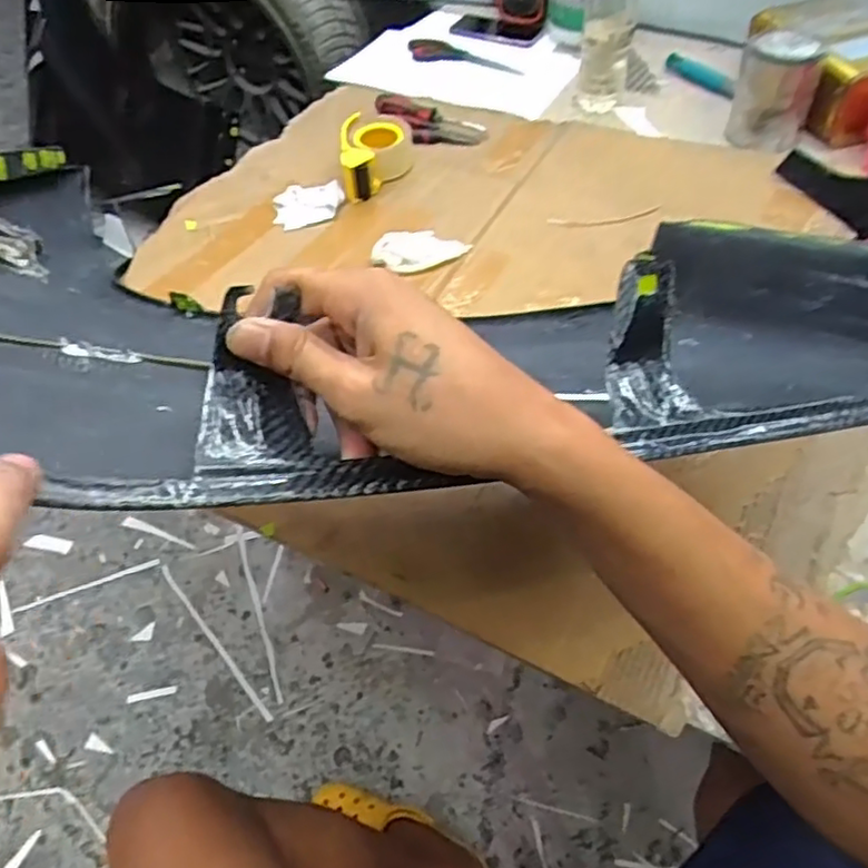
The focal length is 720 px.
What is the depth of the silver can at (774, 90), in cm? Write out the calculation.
Endpoints: (789, 30), (760, 150)
Real size: about 18.0 cm
Size in pixels = sqrt((789 - 760)^2 + (150 - 30)^2) = 123 px
Distance from the camera = focal length * real size / size in pixels = 720 * 18.0 / 123 = 105.4 cm
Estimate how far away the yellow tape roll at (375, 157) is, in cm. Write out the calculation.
Endpoints: (358, 112), (358, 202)
Real size: about 13.0 cm
Size in pixels = 202 - 112 = 90 px
Distance from the camera = focal length * real size / size in pixels = 720 * 13.0 / 90 = 104.0 cm
